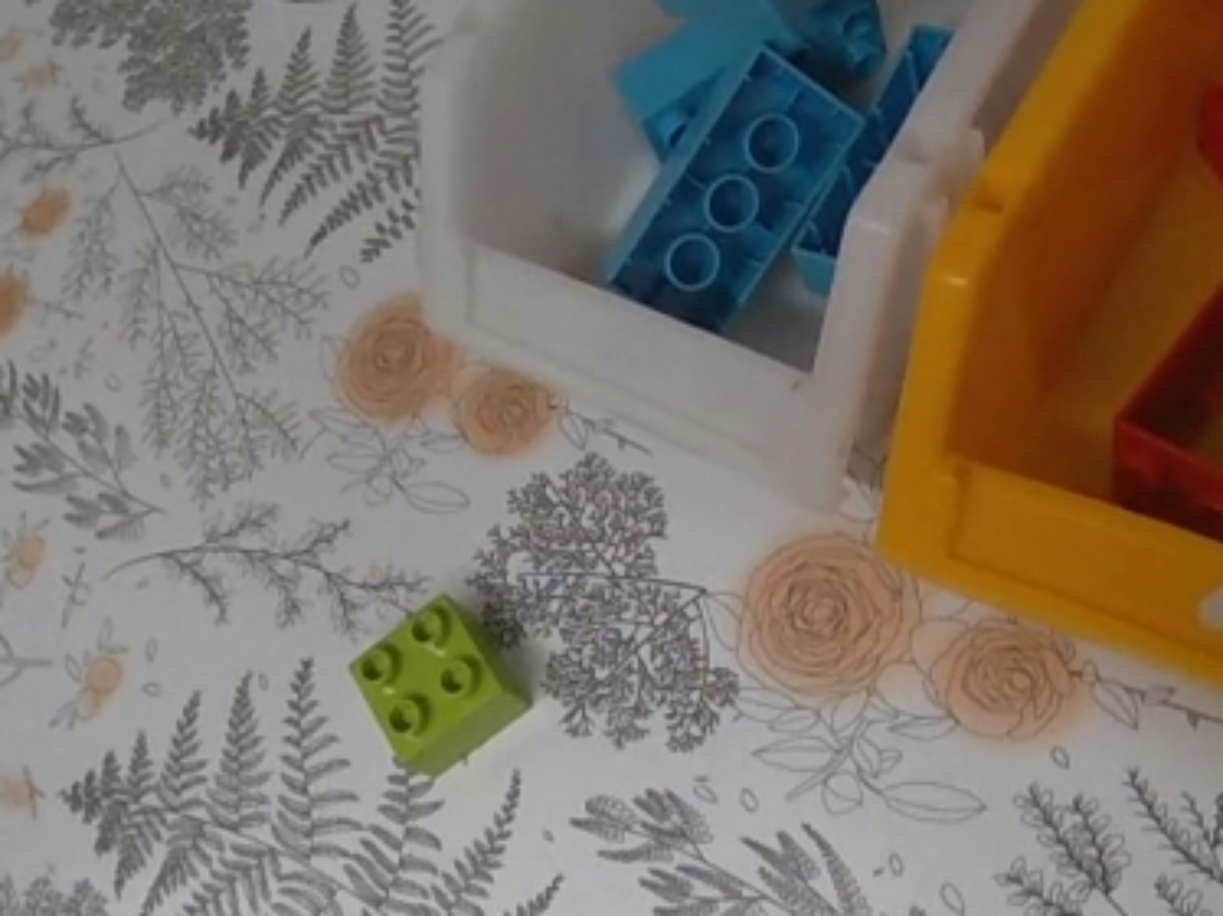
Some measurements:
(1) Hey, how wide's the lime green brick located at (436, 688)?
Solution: 3.3 cm.
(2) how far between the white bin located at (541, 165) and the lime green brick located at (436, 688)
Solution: 13.5 cm.
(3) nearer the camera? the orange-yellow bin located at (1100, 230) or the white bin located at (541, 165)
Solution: The orange-yellow bin.
